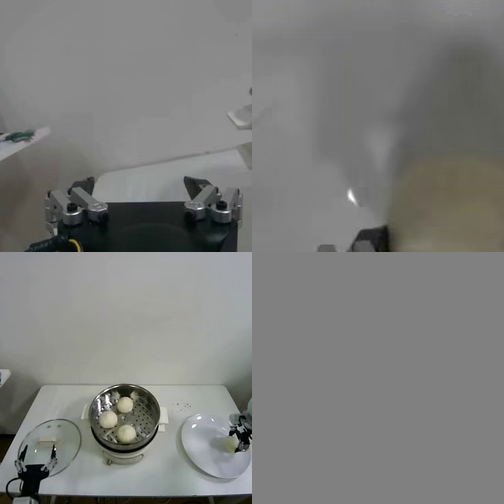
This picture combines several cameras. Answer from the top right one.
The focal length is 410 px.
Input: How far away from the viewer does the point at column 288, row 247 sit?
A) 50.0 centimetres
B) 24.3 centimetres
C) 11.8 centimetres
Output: B
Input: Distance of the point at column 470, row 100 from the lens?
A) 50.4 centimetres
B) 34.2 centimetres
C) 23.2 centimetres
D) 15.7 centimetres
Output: C
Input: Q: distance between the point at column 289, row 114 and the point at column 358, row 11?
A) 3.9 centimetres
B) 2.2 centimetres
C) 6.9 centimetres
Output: C
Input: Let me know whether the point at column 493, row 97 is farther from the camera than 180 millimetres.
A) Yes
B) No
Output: A
